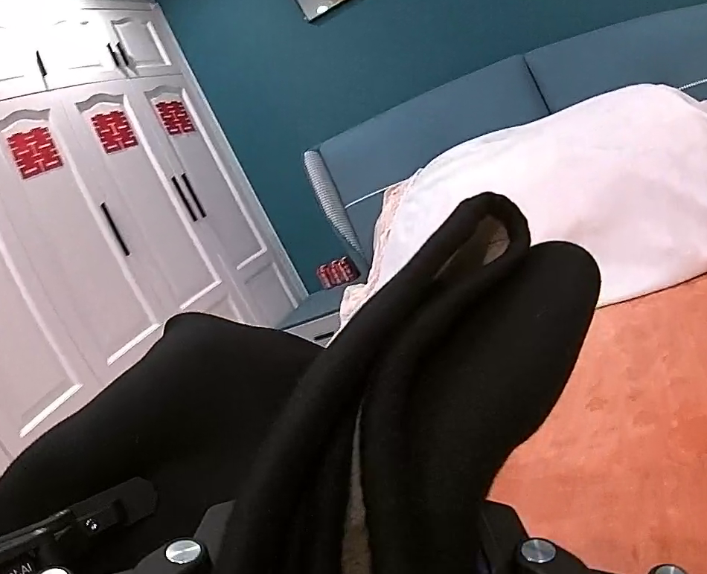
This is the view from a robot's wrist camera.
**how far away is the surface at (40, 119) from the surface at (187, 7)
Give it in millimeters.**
1121 millimeters

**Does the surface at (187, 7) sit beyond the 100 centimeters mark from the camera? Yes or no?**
yes

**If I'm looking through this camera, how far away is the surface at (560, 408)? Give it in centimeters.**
62.7 centimeters

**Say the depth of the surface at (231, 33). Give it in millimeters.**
1986 millimeters

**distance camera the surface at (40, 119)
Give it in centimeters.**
132.7 centimeters

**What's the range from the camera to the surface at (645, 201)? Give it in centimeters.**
81.4 centimeters

